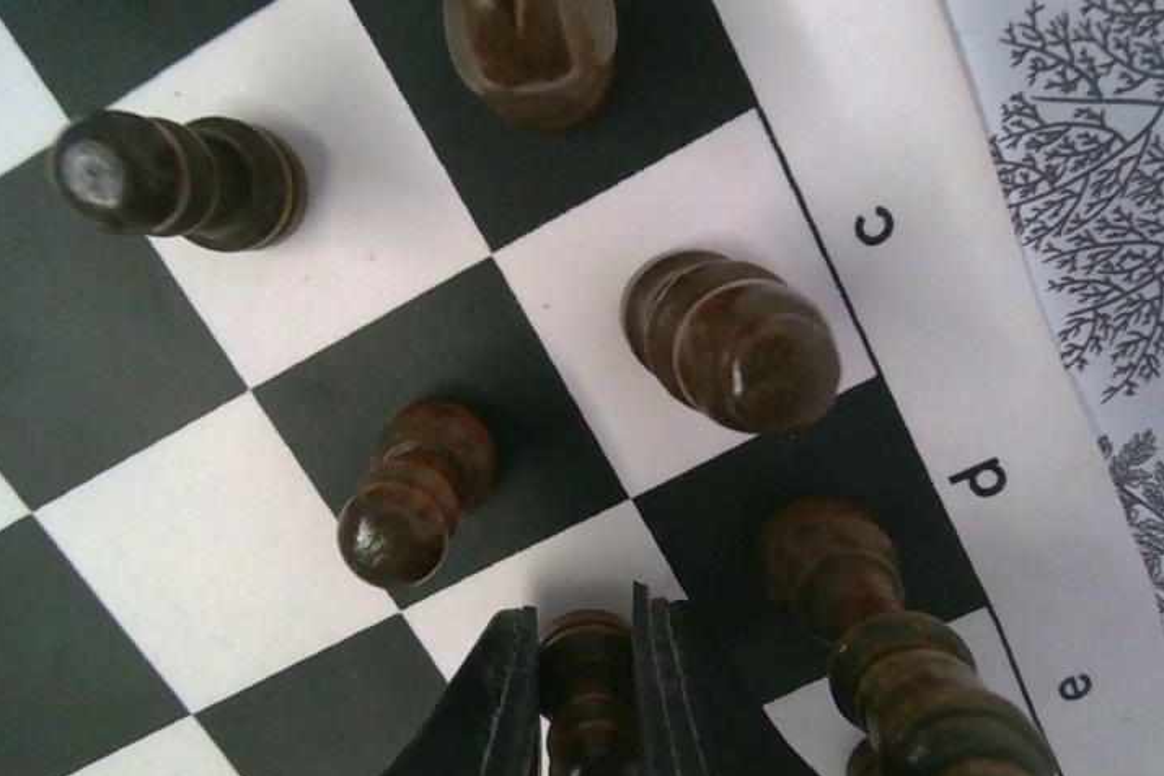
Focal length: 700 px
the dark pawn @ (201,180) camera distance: 7 centimeters
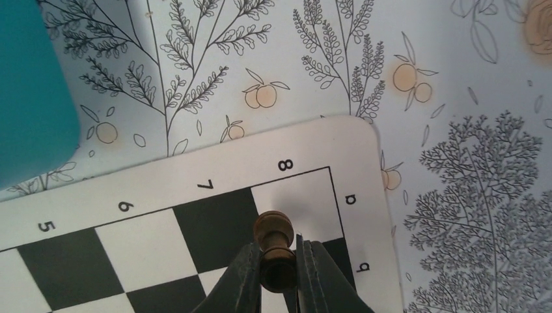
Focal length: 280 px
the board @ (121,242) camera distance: 13 centimeters
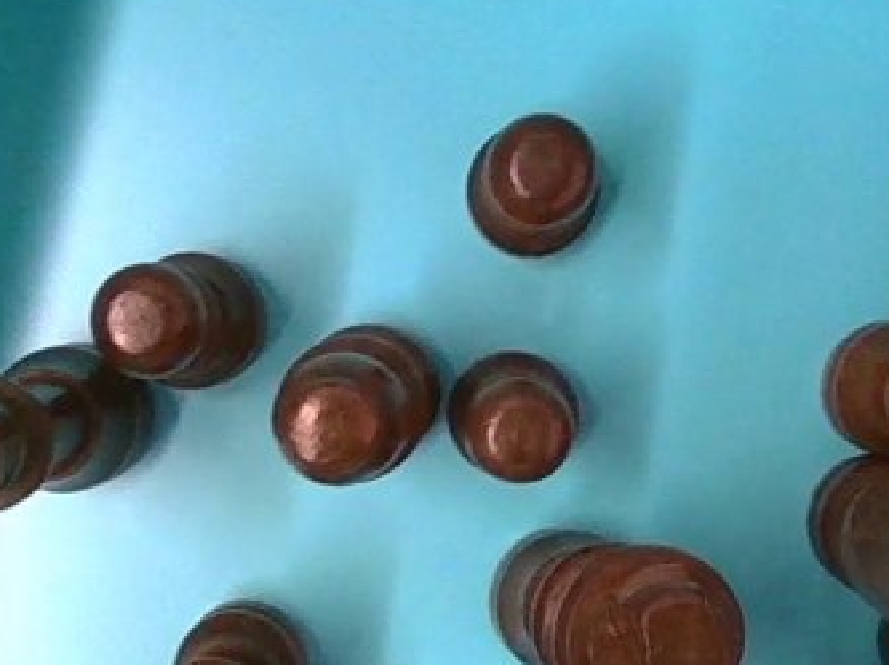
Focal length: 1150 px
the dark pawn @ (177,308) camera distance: 11 centimeters
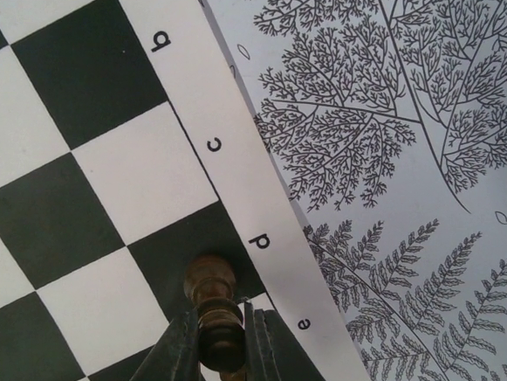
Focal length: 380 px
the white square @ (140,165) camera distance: 13 centimeters
